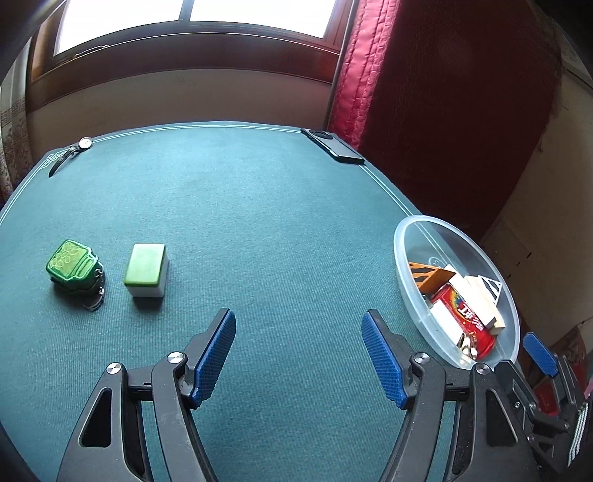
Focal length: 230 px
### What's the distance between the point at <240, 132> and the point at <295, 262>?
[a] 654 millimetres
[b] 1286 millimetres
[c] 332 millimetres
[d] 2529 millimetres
c

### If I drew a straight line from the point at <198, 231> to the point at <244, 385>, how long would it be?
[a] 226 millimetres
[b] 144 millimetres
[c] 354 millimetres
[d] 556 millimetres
b

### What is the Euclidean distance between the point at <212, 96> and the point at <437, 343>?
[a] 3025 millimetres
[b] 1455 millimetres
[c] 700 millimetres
c

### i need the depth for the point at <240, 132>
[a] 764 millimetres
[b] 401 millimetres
b

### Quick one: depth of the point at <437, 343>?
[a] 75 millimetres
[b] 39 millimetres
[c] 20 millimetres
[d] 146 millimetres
d

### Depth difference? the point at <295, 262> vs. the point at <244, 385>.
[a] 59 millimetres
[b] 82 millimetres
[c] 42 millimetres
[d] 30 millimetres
b

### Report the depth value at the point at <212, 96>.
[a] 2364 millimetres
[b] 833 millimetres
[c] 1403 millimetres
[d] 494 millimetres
d

